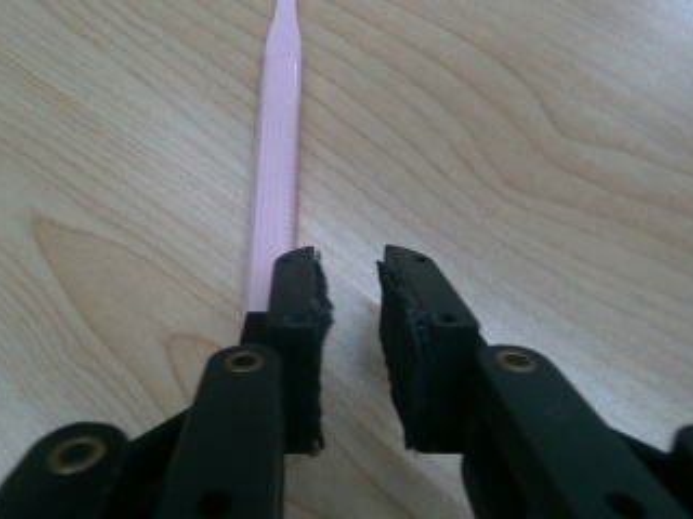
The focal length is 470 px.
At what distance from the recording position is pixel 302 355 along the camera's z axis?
2.89 inches

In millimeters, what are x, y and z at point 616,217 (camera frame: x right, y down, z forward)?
(75, -12, 138)

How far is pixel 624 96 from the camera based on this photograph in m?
0.153

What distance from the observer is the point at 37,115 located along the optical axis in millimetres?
147

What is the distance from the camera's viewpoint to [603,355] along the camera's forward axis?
0.406 feet

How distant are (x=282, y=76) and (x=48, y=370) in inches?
4.40

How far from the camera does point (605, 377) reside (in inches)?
4.80

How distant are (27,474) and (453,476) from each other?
0.301ft

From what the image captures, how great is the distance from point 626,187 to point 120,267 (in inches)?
5.78

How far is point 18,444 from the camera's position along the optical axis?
0.112m

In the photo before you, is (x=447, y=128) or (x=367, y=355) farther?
(x=447, y=128)

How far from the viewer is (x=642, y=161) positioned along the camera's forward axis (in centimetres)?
14.4

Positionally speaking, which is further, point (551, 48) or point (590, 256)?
point (551, 48)

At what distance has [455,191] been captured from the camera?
0.140 meters

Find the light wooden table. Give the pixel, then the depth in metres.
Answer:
(555, 130), 0.148 metres

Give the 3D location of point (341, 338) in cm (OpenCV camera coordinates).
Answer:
(-0.2, 2.1, 12.3)

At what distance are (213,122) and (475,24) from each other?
94 millimetres

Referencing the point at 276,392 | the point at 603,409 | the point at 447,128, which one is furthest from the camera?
the point at 447,128
